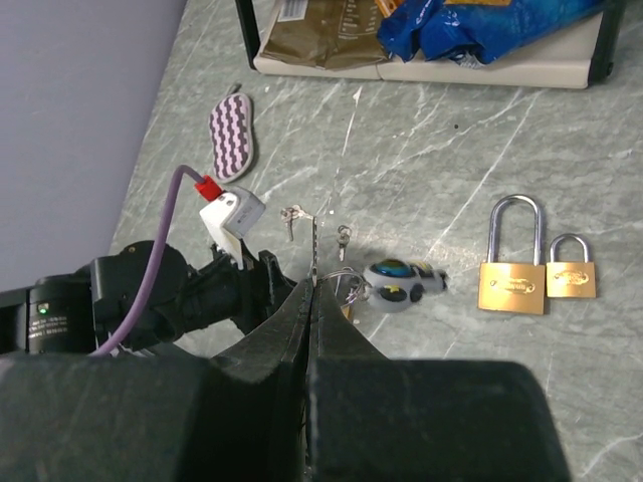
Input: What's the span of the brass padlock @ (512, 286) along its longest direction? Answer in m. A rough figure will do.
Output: Approximately 0.12 meters
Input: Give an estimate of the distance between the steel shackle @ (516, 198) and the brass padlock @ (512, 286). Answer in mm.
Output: Approximately 89 millimeters
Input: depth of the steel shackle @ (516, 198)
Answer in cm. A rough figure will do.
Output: Approximately 39 centimeters
